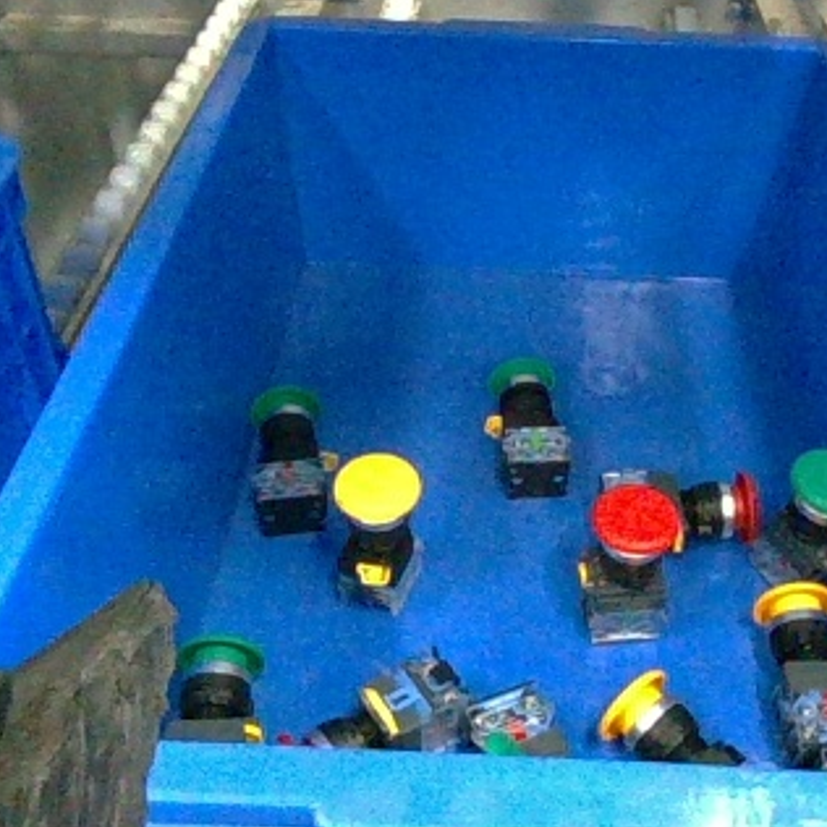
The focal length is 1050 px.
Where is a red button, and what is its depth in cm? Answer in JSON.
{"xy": [639, 516], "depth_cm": 46.6}
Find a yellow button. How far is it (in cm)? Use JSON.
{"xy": [378, 488], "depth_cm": 47.4}
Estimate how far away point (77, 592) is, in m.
0.348
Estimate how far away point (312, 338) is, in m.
0.665
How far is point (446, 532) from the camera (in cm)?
54.2
